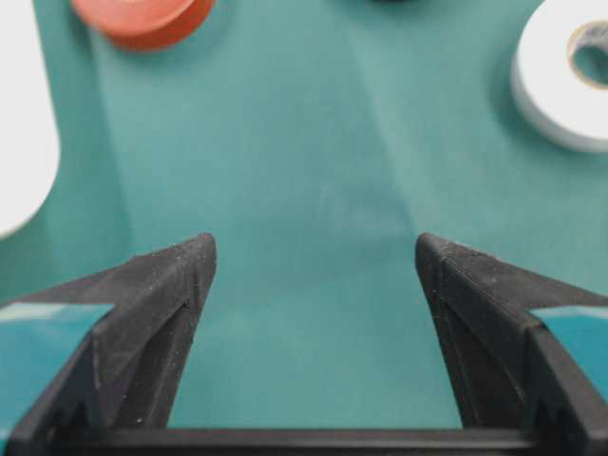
**What's the camera depth reading for point (x=446, y=100)? Round it.**
30 cm

**I want to know how far point (x=321, y=113) is from point (x=587, y=201). Round it.**
13 cm

**Is point (x=587, y=201) more than 12 cm from where the picture was taken? Reply YES or NO.**
YES

